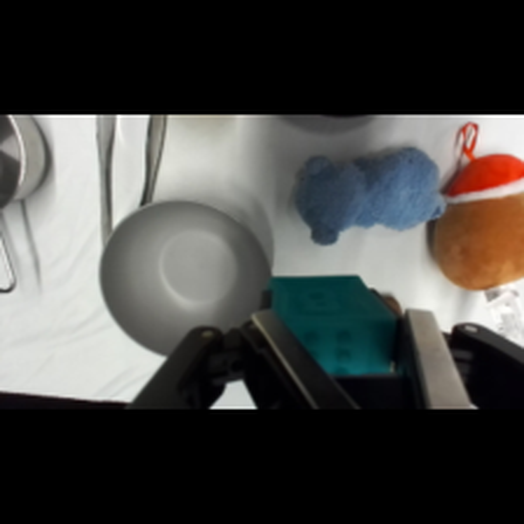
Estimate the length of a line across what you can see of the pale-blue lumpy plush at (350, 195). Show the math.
True span ≈ 14.1 cm
Endpoints: (297, 206), (439, 178)
Span in pixels = √((439 − 297)² + (206 − 178)²) = 145 px
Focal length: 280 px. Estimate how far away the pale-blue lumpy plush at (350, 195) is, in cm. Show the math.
Depth = focal length × true span ÷ span in pixels = 280 × 14.1 ÷ 145 = 27.2 cm
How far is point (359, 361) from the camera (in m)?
0.122
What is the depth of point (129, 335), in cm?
30.2
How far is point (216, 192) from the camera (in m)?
0.318
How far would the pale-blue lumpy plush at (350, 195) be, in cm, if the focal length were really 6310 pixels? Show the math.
Depth = focal length × true span ÷ span in pixels = 6310 × 14.1 ÷ 145 = 613.6 cm
